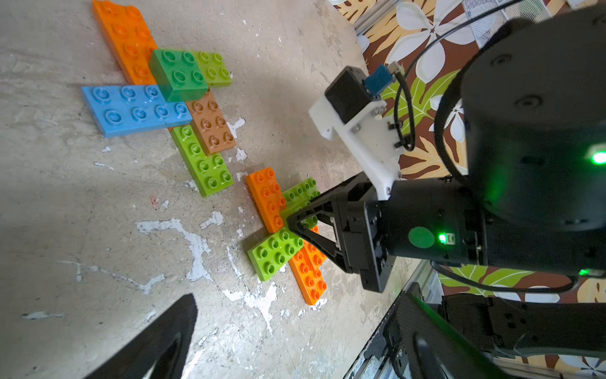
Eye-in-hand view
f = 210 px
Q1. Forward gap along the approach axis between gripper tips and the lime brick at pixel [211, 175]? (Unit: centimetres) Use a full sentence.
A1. To be level with the lime brick at pixel [211, 175], the gripper must still advance 12.0 cm.

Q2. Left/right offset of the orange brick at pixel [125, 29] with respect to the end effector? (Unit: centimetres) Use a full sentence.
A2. The lateral offset of the orange brick at pixel [125, 29] from the gripper fingertips is 13.8 cm to the left.

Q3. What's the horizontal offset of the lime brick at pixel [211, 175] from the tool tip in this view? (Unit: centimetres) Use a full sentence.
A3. The arm's lateral step to align the jaws with the lime brick at pixel [211, 175] is 8.4 cm to the left.

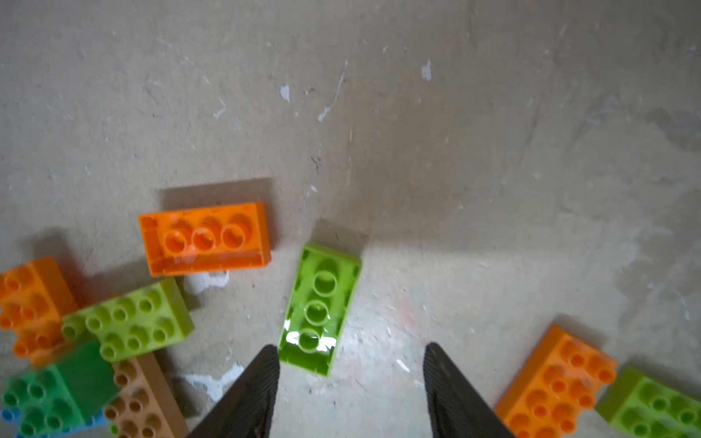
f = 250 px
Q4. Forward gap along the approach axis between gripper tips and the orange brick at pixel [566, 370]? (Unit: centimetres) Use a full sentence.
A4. To be level with the orange brick at pixel [566, 370], the gripper must still advance 2.1 cm.

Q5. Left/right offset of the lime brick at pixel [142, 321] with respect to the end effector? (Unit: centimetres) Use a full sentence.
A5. The lateral offset of the lime brick at pixel [142, 321] from the gripper fingertips is 11.1 cm to the left.

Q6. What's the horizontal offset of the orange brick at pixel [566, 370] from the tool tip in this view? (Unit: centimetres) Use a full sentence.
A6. The arm's lateral step to align the jaws with the orange brick at pixel [566, 370] is 11.4 cm to the right.

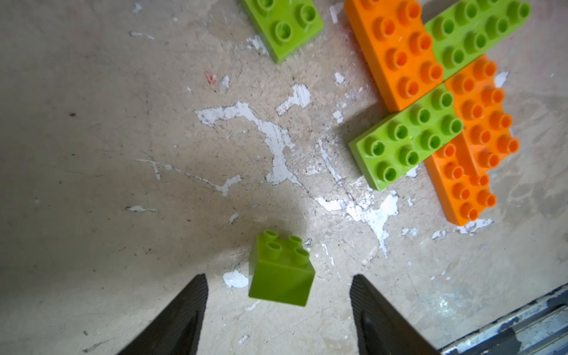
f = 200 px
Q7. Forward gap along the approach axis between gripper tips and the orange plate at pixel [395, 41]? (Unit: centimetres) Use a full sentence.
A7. To be level with the orange plate at pixel [395, 41], the gripper must still advance 6.6 cm.

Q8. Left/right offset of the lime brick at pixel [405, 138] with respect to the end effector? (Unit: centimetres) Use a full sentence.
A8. The lateral offset of the lime brick at pixel [405, 138] from the gripper fingertips is 7.1 cm to the right.

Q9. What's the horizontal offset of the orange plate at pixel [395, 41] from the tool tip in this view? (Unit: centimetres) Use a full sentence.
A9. The arm's lateral step to align the jaws with the orange plate at pixel [395, 41] is 6.2 cm to the right.

